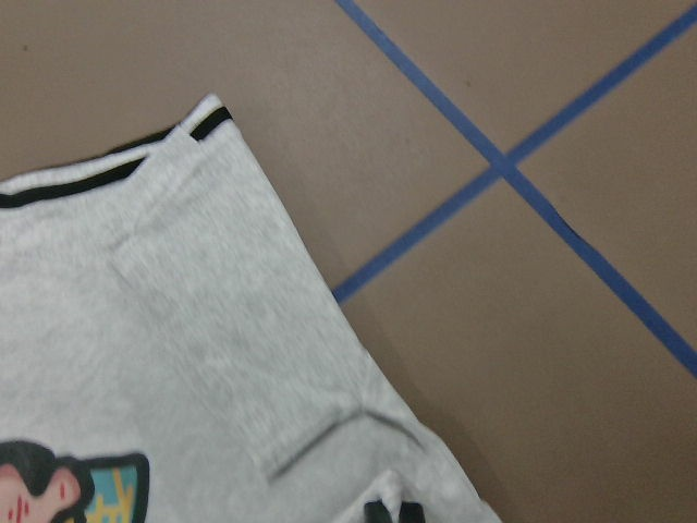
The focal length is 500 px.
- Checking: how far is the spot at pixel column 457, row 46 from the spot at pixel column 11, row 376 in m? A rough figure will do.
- ~0.36 meters.
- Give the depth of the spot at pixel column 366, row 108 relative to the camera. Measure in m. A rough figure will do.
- ~0.34 meters.
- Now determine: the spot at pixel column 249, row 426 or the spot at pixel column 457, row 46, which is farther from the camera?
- The spot at pixel column 457, row 46.
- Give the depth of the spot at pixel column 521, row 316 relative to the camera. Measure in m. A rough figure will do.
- ~0.29 meters.
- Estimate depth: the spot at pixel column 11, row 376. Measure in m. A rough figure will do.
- ~0.31 meters.
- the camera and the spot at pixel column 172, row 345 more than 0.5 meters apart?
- No.
